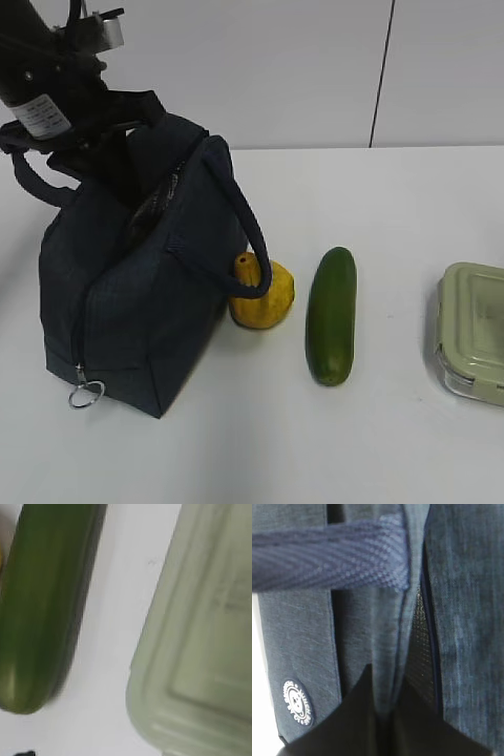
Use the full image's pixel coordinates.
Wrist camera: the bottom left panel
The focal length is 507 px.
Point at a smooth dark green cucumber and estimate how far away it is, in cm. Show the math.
Location: (46, 577)
Opposite edges: (5, 568), (89, 586)
Size in pixels = √((89 - 5)² + (586 - 568)²) = 86 px
Actual size ≈ 5.2 cm
Distance from the camera = focal length · actual size / size in pixels = 507 · 5.2 / 86 = 30.7 cm
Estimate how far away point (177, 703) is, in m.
0.21
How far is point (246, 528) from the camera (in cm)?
21.2
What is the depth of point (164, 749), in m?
0.22
